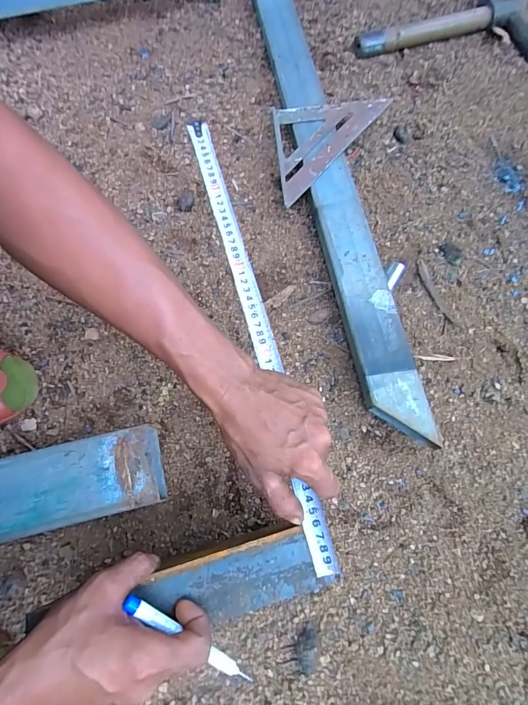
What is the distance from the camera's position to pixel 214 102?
2.005 feet

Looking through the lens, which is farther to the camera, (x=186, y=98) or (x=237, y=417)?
(x=186, y=98)

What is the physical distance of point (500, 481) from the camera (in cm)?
43.9

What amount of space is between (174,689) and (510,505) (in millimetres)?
404

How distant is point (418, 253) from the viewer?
21.04 inches

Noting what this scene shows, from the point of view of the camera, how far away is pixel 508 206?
0.571m

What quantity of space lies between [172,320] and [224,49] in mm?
630

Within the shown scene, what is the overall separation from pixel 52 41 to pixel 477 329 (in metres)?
0.833

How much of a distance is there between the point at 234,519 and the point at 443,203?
532 mm

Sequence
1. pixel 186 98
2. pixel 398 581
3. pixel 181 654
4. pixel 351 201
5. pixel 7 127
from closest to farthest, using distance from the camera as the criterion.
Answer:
pixel 7 127 < pixel 181 654 < pixel 398 581 < pixel 351 201 < pixel 186 98

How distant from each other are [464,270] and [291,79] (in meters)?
0.409

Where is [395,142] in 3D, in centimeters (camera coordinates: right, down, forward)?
(20.8, -33.3, 60.0)

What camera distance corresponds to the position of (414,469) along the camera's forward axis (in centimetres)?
44.2

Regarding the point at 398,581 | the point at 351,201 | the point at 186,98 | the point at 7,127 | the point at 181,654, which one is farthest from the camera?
the point at 186,98

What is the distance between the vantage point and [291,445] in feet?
0.974

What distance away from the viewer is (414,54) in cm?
68.1

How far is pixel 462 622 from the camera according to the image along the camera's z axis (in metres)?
0.388

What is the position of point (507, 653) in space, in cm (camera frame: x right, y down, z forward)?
(24.6, 30.3, 38.1)

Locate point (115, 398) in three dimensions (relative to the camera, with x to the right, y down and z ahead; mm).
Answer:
(-179, 55, 454)

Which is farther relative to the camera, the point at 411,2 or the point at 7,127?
the point at 411,2

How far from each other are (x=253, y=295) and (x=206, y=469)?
206 mm

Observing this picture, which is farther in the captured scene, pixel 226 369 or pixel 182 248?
pixel 182 248

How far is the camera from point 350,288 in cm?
46.6
